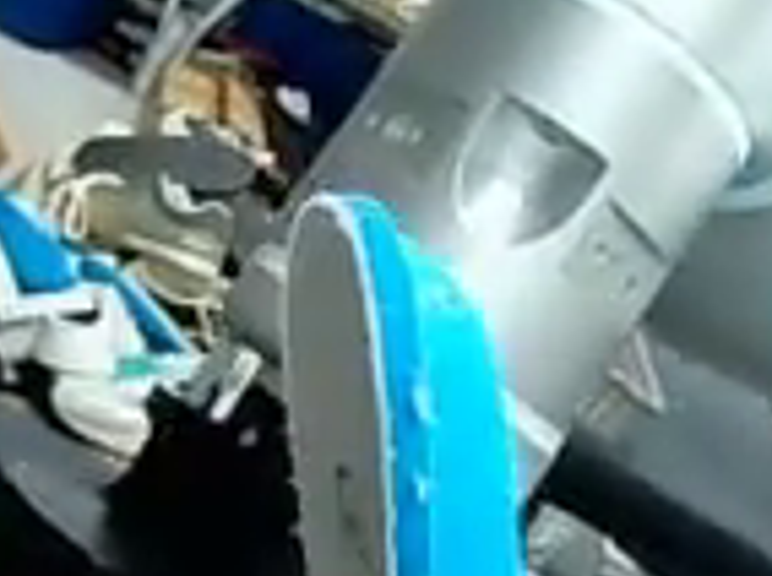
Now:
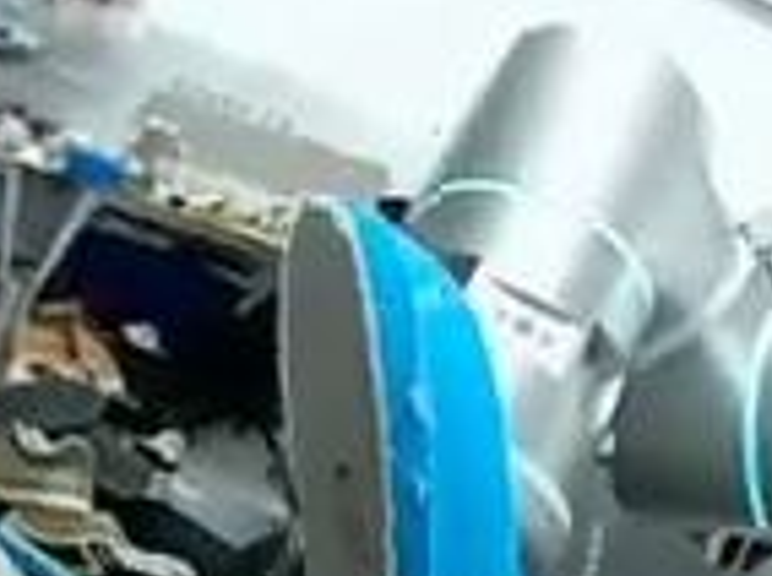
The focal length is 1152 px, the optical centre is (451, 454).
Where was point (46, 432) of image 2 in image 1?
[190, 190]
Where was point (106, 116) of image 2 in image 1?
out of view
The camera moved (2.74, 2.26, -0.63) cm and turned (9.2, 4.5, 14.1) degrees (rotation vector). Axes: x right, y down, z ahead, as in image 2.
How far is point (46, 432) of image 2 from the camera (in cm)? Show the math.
Match in image 1: (190, 190)
Lens distortion: too large to triangulate
Estimated depth ≈ 138.3 cm
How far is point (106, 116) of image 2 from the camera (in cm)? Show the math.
Match in image 1: out of view, so can't triangulate
Estimated depth ≈ 457.1 cm
